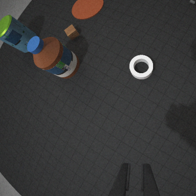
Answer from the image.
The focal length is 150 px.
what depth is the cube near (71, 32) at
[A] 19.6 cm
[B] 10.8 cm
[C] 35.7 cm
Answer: C
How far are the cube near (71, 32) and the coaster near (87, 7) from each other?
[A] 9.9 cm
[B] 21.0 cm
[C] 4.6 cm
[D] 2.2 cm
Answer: A
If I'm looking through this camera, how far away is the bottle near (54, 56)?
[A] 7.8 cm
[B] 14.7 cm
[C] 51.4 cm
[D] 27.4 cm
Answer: D
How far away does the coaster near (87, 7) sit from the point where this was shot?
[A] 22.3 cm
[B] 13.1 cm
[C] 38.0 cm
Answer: C
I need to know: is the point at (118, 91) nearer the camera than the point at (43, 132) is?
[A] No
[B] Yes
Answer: B
